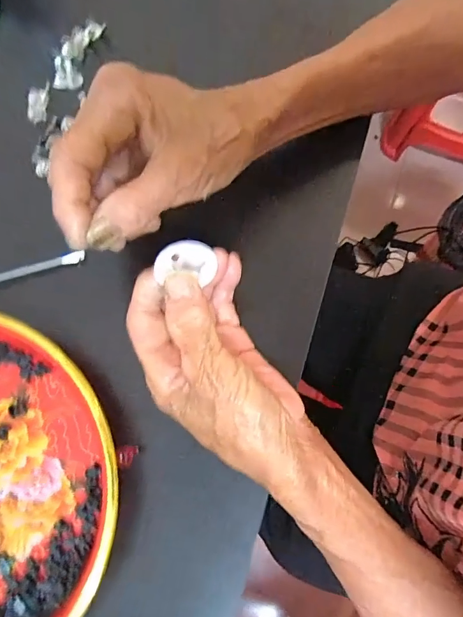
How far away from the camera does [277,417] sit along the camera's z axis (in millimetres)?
199

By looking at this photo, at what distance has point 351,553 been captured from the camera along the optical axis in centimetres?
21.4

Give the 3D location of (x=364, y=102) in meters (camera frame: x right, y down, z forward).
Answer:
(0.085, -0.130, 0.277)

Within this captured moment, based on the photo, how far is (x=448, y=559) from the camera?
277 mm

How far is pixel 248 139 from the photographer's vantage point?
0.231 metres

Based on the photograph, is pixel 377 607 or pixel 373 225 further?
pixel 373 225

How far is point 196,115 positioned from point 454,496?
0.270 m

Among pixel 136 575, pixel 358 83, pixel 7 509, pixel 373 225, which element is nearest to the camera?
pixel 7 509

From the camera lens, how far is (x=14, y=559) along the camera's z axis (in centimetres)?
22.6

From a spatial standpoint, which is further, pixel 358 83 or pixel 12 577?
pixel 358 83

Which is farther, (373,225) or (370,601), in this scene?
(373,225)

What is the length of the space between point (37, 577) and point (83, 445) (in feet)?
0.255

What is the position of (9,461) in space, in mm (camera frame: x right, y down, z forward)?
(-138, 96, 244)

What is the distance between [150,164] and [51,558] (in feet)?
0.747

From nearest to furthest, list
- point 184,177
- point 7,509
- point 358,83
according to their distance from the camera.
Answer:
point 184,177, point 7,509, point 358,83

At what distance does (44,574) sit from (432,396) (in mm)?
319

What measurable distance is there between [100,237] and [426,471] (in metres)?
0.276

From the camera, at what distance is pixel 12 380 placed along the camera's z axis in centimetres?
26.0

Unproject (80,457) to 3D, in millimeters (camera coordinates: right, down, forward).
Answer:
(-93, 93, 243)

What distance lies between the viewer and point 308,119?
264 millimetres

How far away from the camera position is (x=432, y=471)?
0.928 feet

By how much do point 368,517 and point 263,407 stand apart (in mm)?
101

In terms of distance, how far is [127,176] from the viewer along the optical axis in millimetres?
246
